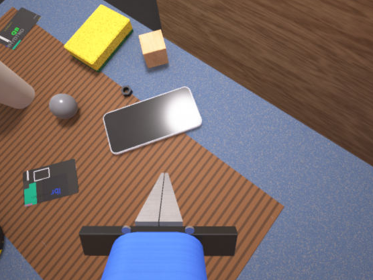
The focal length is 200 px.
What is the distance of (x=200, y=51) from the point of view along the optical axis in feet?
2.834

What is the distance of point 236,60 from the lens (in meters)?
0.769

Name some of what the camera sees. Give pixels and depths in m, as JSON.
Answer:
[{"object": "phone", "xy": [151, 120], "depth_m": 0.306}, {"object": "sponge", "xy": [99, 38], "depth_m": 0.325}, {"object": "card", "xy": [49, 182], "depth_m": 0.293}, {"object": "nut", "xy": [125, 89], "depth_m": 0.326}, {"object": "block", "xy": [153, 48], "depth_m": 0.305}, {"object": "ball", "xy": [63, 106], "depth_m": 0.286}]

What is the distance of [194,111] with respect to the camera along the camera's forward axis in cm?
30.8

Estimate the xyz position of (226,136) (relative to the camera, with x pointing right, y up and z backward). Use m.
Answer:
(0.058, 0.005, -0.305)

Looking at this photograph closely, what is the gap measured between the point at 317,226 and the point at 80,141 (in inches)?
14.19

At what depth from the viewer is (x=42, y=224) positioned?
0.279m

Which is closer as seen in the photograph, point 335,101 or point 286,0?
point 286,0

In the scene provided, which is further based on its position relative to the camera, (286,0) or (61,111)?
(286,0)

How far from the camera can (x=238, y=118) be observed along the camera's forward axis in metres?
0.312

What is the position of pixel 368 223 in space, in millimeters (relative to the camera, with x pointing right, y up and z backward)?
(235, -108, -271)

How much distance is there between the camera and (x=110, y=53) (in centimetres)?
33.7

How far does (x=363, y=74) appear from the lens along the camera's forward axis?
20.53 inches

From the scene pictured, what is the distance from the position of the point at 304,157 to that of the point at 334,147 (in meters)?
0.046

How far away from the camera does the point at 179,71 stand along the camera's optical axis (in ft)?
1.100

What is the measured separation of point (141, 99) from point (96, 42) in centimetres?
12.2

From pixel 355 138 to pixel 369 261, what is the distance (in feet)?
1.961

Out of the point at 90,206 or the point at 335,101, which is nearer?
the point at 90,206
